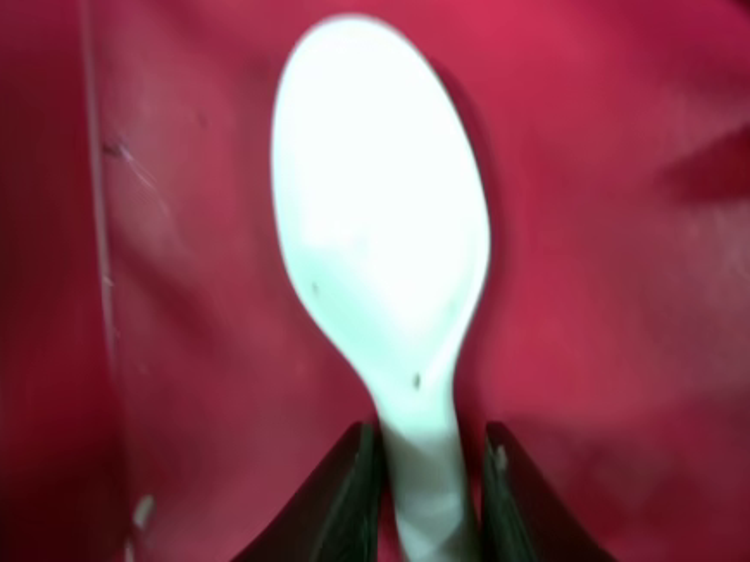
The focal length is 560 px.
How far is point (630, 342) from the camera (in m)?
0.103
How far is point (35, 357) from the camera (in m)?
0.092
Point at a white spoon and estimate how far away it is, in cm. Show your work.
Pixel: (376, 185)
Edge pixels: (302, 302), (483, 277)
Size in pixels = sqrt((483 - 302)^2 + (302 - 277)^2) = 183 px
Actual size: about 3.0 cm
Depth = focal length * actual size / size in pixels = 560 * 3.0 / 183 = 9.2 cm
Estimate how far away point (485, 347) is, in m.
0.101
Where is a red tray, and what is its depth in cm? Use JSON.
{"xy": [721, 361], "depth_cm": 10.3}
